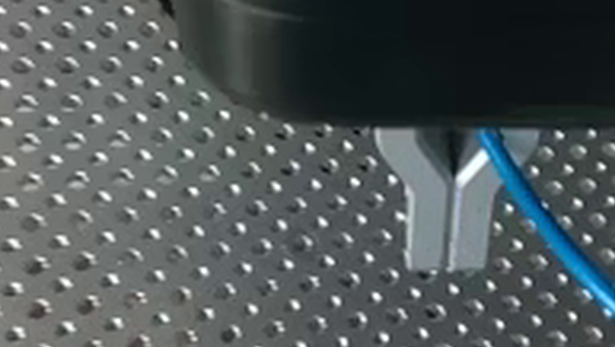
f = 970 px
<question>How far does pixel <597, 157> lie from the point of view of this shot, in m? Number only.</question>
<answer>0.505</answer>
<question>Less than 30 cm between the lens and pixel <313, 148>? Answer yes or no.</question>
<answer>No</answer>
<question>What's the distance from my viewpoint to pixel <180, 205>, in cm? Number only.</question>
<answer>45.9</answer>
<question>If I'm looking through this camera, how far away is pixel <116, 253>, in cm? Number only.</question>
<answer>44.4</answer>
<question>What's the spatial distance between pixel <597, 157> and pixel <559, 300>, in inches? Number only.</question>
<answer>3.3</answer>
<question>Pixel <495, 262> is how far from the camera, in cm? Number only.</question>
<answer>47.6</answer>
